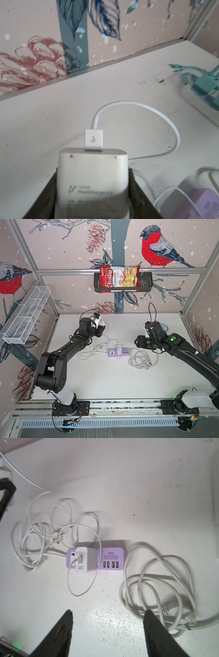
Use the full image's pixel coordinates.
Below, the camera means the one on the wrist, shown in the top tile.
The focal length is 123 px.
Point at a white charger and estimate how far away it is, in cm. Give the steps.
Pixel: (92, 191)
Edge pixels: (56, 183), (128, 183)
Apparent span = 128 - 56 = 72 px
Real span ≈ 4.4 cm
Distance = focal length * real span / apparent span = 123 * 4.4 / 72 = 7.5 cm
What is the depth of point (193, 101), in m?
0.356
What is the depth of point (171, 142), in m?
0.294
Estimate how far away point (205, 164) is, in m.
0.270
